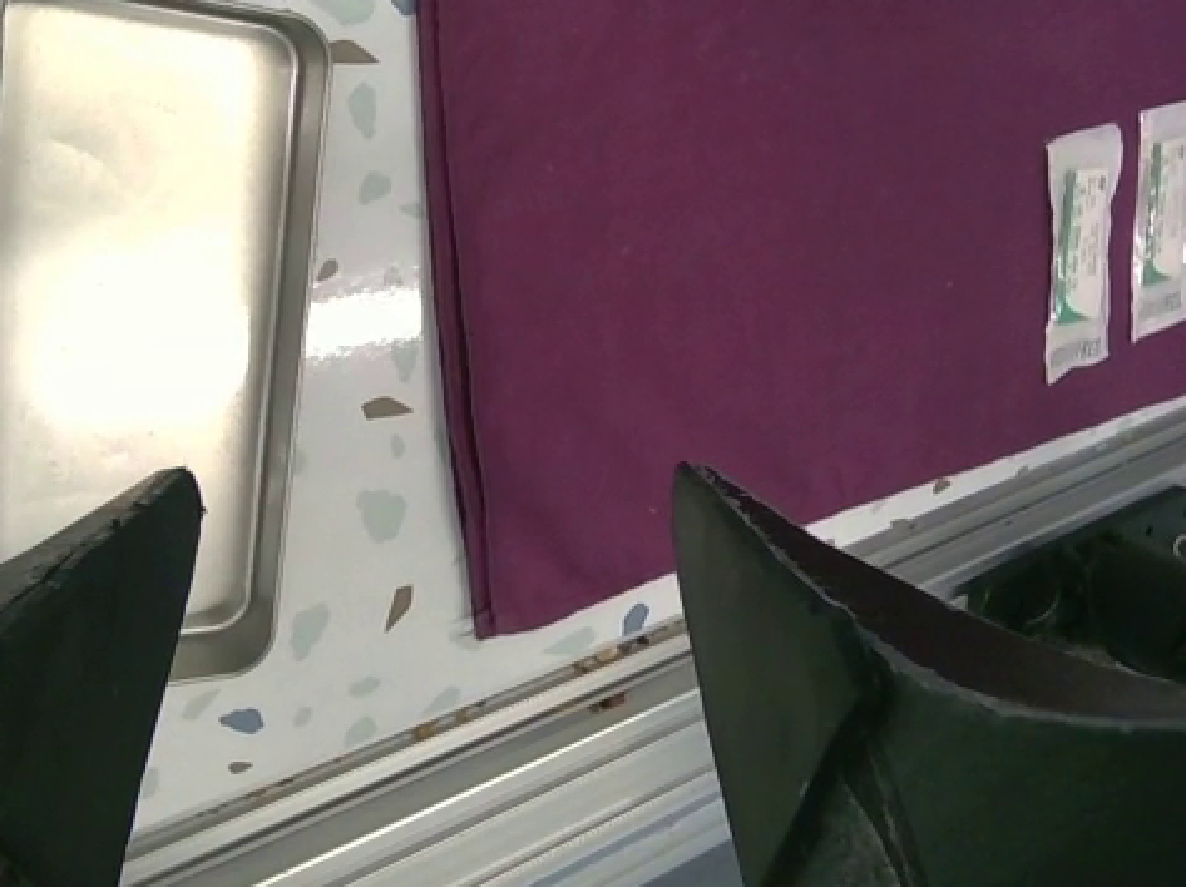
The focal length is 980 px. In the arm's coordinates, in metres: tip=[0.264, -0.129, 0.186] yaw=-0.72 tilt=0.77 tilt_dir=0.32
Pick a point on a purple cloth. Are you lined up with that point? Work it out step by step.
Purple cloth: pixel (738, 174)
Spot straight below the gripper: (202, 290)
Gap right in the image ≈ 0.210 m
Gap up in the image ≈ 0.032 m
Image right, in the arm's axes = (cos(yaw), sin(yaw)) = (cos(-0.72), sin(-0.72)) = (0.752, -0.659)
Image up, in the arm's axes = (-sin(yaw), cos(yaw)) = (0.659, 0.752)
Move = gap right × image right + gap up × image up = 0.210 × (0.752, -0.659) + 0.032 × (0.659, 0.752) = (0.179, -0.114) m
Goal = tip + move = (0.264, -0.129) + (0.179, -0.114) = (0.443, -0.243) m
Length of the move = √(0.179² + (-0.114)²) = 0.212 m
Lined up (within 0.02 m)? 0.212 ≥ 0.02, so no
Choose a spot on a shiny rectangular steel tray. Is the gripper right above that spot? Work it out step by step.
Shiny rectangular steel tray: pixel (159, 116)
Spot straight below the gripper: (202, 290)
Gap right in the image ≈ -0.010 m
Gap up in the image ≈ 0.052 m
Image right, in the arm's axes = (cos(yaw), sin(yaw)) = (cos(-0.72), sin(-0.72)) = (0.752, -0.659)
Image up, in the arm's axes = (-sin(yaw), cos(yaw)) = (0.659, 0.752)
Move = gap right × image right + gap up × image up = -0.010 × (0.752, -0.659) + 0.052 × (0.659, 0.752) = (0.027, 0.046) m
Goal = tip + move = (0.264, -0.129) + (0.027, 0.046) = (0.291, -0.083) m
Length of the move = √(0.027² + 0.046²) = 0.053 m
Lined up (within 0.02 m)? 0.053 ≥ 0.02, so no
